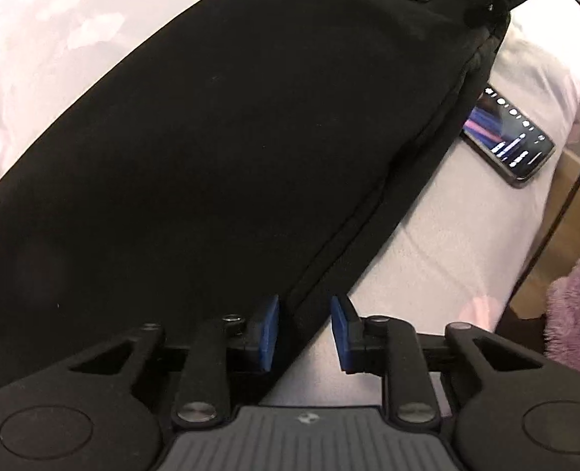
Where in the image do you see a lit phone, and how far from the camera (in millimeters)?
[508,140], 219 millimeters

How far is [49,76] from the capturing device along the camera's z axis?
257mm

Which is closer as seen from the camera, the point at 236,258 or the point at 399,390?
the point at 399,390

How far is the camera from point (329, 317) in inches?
6.33

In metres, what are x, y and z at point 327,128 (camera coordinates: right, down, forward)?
(0.020, -0.057, 0.194)

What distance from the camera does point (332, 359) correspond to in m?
0.16

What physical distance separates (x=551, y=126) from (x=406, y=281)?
0.674ft

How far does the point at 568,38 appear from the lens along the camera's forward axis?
0.34 m

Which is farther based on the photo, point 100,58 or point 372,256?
point 100,58

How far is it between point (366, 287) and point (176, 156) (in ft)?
0.38

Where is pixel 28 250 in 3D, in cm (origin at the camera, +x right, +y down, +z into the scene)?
(-12.5, 0.9, 14.6)

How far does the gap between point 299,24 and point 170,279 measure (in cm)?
18.0

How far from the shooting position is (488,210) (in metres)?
0.20

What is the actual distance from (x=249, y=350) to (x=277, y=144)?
121 mm

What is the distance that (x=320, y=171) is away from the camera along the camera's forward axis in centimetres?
18.2

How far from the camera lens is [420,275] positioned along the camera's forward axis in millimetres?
180

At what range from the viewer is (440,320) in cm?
16.9

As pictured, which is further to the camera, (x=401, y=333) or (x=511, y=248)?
(x=511, y=248)
